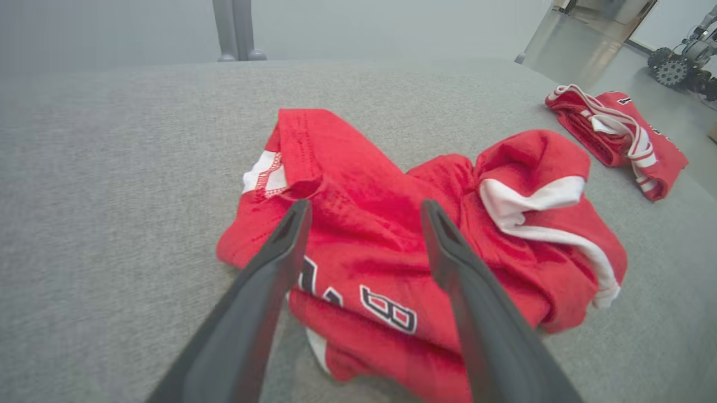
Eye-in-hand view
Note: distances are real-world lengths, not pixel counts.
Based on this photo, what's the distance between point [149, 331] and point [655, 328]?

Roughly 33 cm.

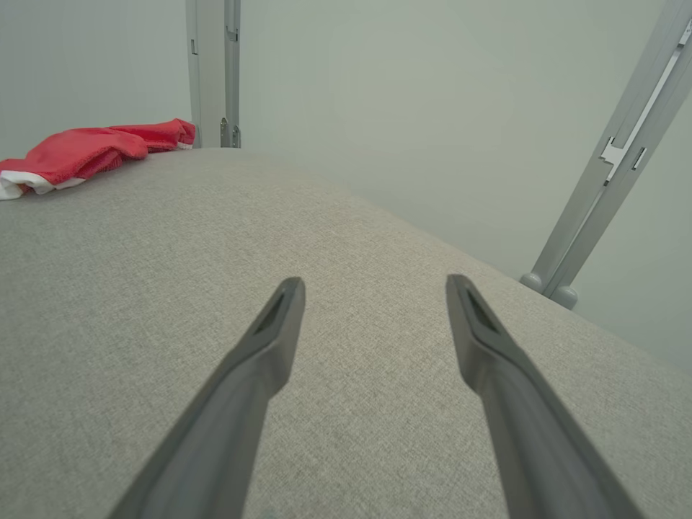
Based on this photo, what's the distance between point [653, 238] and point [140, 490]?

Roughly 70 cm.

